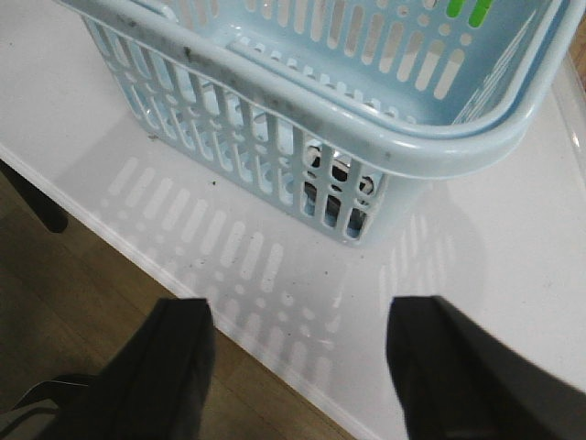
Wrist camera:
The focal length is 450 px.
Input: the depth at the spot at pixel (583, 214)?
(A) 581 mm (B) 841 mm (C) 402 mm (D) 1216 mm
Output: (C) 402 mm
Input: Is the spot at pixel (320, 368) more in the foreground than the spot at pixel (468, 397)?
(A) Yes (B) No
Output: (B) No
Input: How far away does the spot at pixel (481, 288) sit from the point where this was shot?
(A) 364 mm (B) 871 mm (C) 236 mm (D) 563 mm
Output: (A) 364 mm
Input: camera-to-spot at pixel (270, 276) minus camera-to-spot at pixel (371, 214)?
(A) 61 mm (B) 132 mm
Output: (A) 61 mm
